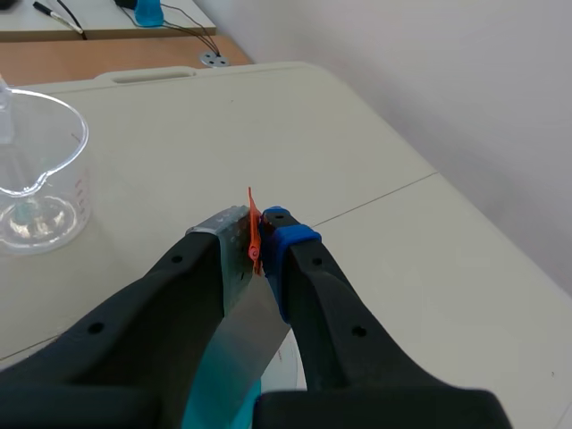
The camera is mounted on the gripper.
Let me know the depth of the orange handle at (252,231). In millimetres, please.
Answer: 125 millimetres.
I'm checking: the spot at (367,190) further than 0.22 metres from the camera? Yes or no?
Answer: Yes.
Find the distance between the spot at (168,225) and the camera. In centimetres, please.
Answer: 29.8 centimetres.
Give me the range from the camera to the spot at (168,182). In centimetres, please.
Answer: 32.6 centimetres.
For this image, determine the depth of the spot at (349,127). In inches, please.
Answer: 18.2 inches.
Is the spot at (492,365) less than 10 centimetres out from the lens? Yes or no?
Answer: No.
